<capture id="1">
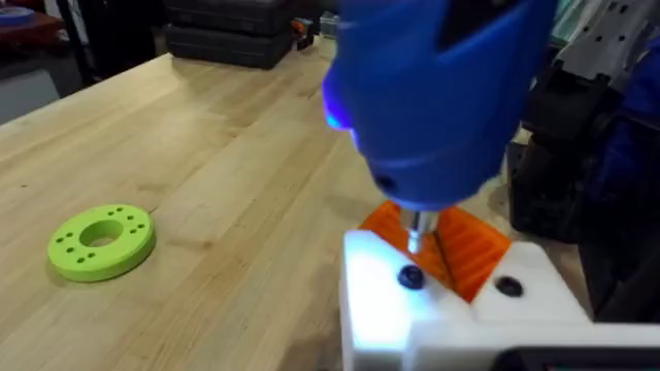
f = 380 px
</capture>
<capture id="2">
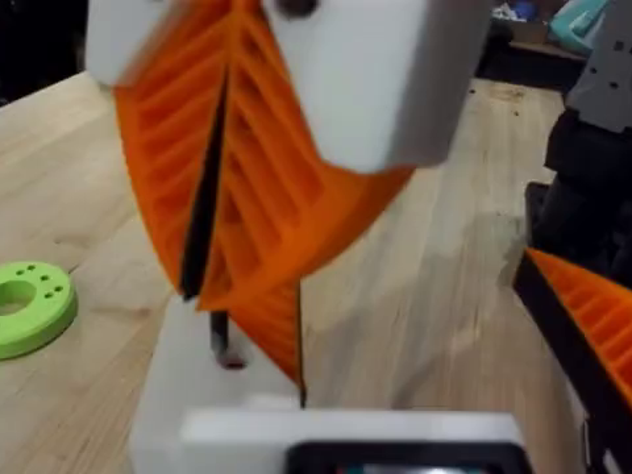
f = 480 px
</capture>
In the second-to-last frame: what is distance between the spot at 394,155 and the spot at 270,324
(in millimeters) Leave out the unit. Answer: 247
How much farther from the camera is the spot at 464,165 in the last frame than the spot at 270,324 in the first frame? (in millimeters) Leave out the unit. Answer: 314
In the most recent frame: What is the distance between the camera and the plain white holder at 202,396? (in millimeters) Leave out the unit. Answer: 114
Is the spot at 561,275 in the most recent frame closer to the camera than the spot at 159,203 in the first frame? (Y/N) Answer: Y
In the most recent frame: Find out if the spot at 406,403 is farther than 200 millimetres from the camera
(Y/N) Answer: Y
